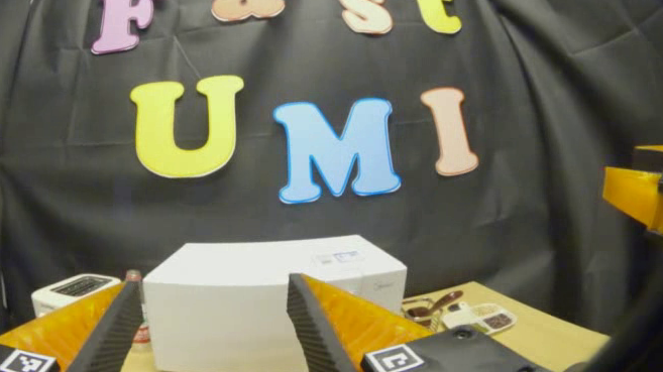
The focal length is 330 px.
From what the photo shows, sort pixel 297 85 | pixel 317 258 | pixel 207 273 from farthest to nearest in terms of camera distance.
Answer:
pixel 297 85 → pixel 317 258 → pixel 207 273

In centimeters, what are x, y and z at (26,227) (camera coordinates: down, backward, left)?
(20.7, -67.4, 91.8)

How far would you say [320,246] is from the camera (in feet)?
2.322

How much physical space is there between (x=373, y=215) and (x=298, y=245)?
0.295 metres

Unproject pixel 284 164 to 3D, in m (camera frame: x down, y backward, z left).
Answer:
(-0.067, -0.900, 0.133)

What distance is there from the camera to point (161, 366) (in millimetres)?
470

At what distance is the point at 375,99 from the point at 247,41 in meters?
0.461

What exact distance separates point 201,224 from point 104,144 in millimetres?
403

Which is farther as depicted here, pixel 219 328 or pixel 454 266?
pixel 454 266

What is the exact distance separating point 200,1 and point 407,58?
0.780 meters

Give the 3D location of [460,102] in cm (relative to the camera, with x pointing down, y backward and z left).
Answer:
(-29.5, -104.5, -47.6)

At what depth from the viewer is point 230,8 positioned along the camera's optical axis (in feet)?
3.005

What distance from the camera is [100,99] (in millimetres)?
781

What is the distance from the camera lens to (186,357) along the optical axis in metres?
0.473

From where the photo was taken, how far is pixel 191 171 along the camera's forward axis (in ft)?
2.734

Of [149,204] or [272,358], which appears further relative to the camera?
[149,204]

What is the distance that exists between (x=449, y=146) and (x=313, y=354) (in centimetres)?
100.9

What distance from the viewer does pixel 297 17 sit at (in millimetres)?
963

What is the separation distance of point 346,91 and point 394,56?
245 mm

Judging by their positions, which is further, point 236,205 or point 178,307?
point 236,205

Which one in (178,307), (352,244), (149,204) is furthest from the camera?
(149,204)

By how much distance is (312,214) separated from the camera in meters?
0.906

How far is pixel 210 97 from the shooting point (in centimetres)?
86.0
